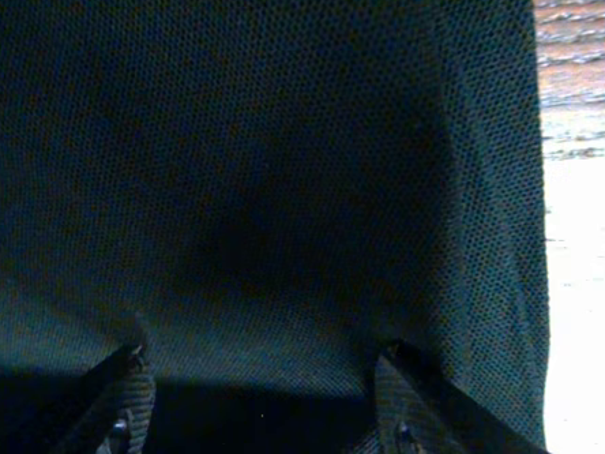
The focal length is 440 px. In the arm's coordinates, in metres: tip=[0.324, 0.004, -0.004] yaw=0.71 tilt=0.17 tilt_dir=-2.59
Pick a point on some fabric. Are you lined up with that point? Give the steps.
Fabric: pixel (198, 156)
Spot straight below the gripper: (265, 348)
Error right in the image ≈ -0.013 m
Error up in the image ≈ 0.044 m
Image right, in the arm's axes = (cos(yaw), sin(yaw)) = (cos(0.71), sin(0.71)) = (0.758, 0.652)
Image up, in the arm's axes = (-sin(yaw), cos(yaw)) = (-0.652, 0.758)
Move = error right × image right + error up × image up = -0.013 × (0.758, 0.652) + 0.044 × (-0.652, 0.758) = (-0.039, 0.025) m
Target = tip + move = (0.324, 0.004) + (-0.039, 0.025) = (0.285, 0.029) m
Length of the move = √((-0.039)² + 0.025²) = 0.046 m
Lined up (within 0.02 m)? 0.046 ≥ 0.02, so no
